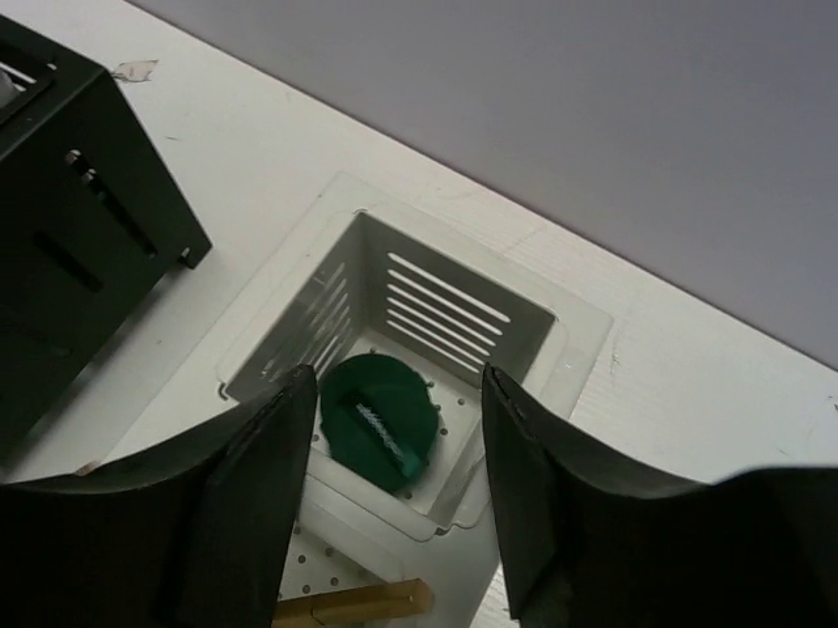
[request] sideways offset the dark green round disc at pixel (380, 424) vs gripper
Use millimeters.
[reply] 11 millimeters to the left, more or less.
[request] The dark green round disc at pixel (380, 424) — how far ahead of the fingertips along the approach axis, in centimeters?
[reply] The dark green round disc at pixel (380, 424) is 2.4 centimeters ahead.
